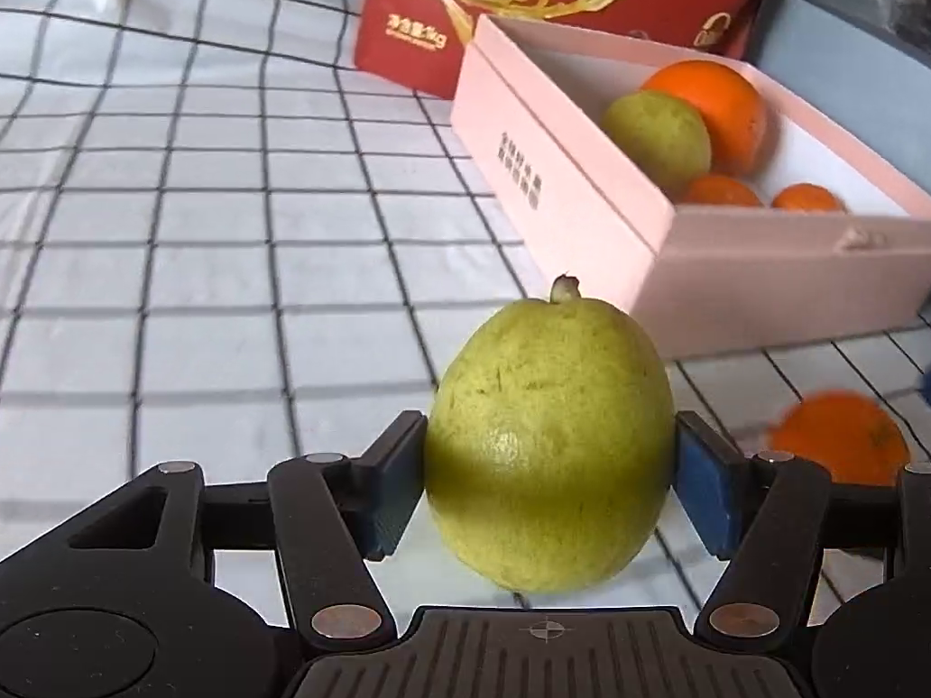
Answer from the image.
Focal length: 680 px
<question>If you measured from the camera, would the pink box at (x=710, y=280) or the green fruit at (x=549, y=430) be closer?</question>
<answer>Pretty sure it's the green fruit.</answer>
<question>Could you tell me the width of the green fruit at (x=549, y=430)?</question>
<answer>About 50 millimetres, judging by the image.</answer>
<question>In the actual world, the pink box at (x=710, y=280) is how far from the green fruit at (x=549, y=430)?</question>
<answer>About 136 millimetres apart.</answer>
